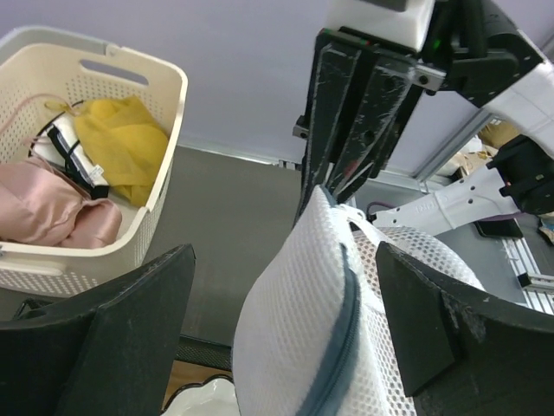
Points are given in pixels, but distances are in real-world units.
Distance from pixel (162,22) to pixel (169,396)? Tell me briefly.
Around 0.568 meters, point to point.
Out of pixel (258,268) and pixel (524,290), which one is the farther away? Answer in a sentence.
That would be pixel (524,290).
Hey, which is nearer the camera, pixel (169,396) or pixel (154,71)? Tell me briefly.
Pixel (169,396).
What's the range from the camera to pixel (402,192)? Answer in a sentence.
The depth is 0.862 meters.
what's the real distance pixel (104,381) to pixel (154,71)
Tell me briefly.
About 0.594 meters apart.
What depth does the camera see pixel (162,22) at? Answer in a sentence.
The depth is 0.575 meters.
